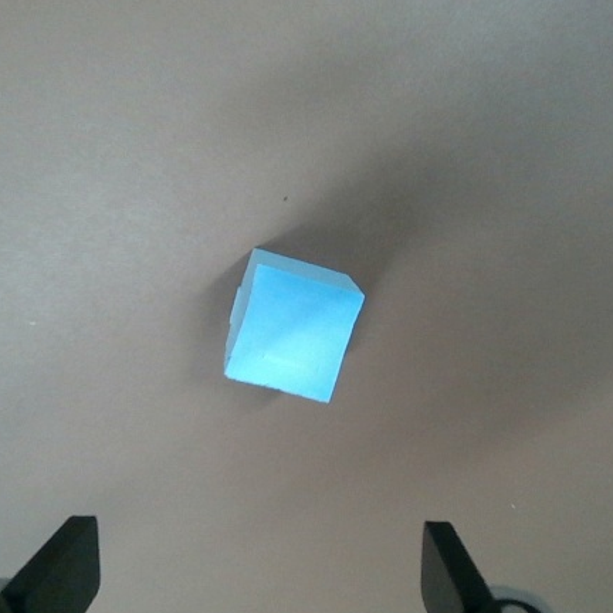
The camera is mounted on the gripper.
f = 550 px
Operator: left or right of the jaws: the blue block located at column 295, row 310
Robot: Should be right.
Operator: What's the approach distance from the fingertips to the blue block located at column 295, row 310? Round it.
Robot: Around 5 inches forward.
